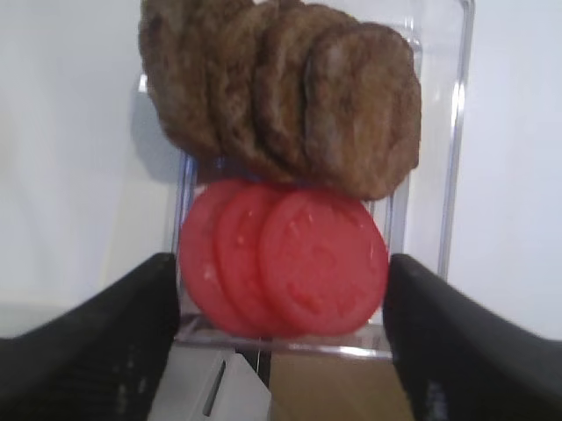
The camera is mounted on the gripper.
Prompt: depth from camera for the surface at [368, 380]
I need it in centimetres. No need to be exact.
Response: 25

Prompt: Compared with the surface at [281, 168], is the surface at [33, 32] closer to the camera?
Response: No.

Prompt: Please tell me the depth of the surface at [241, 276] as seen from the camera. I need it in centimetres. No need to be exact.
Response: 20

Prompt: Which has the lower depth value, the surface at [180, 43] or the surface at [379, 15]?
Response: surface at [180, 43]

